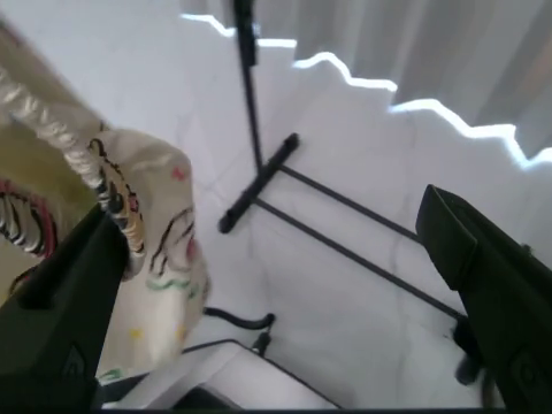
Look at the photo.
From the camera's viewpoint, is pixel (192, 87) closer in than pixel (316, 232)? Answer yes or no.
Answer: No
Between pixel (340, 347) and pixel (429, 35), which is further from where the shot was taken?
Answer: Pixel (429, 35)
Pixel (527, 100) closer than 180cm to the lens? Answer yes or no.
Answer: Yes
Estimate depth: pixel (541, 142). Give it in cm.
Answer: 114.3cm
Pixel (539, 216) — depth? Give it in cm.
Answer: 108.7cm
